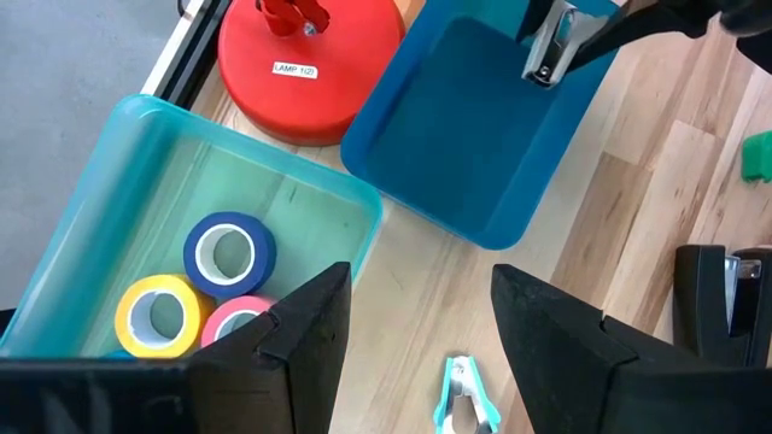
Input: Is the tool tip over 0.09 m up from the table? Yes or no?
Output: Yes.
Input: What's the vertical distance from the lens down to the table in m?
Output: Around 0.307 m.
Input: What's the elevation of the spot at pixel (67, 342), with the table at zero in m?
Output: Around 0.016 m.
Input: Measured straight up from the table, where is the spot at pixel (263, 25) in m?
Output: Around 0.027 m.
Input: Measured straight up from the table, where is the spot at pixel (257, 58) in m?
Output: Around 0.026 m.
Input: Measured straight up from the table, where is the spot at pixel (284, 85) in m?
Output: Around 0.026 m.
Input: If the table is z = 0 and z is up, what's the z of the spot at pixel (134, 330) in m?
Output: Around 0.026 m.
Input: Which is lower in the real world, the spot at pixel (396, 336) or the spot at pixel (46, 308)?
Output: The spot at pixel (396, 336).
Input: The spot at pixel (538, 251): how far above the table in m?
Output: Around 0.000 m.
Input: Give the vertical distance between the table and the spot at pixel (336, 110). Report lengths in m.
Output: Around 0.026 m.
